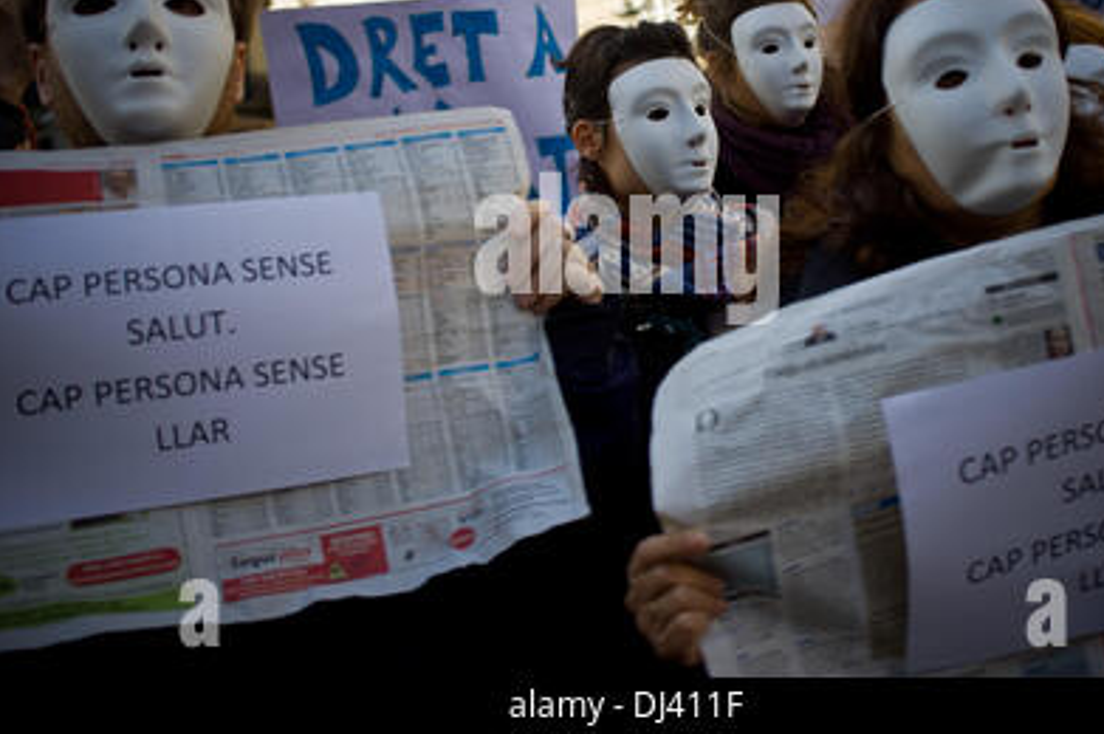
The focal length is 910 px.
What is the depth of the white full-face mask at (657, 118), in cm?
187.0
